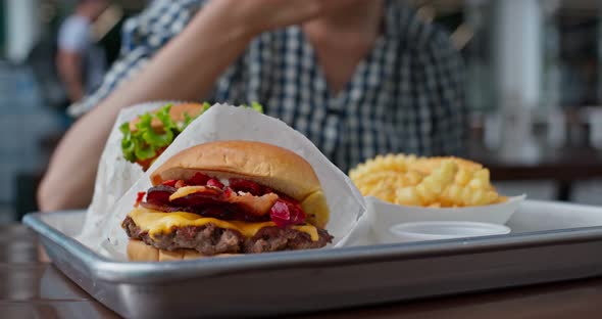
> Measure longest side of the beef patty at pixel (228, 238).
10.5 cm
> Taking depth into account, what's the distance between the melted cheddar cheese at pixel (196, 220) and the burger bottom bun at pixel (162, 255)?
2.7 cm
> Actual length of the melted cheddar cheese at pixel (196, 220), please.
9.8 cm
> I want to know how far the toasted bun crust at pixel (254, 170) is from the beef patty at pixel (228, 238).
4.9 cm
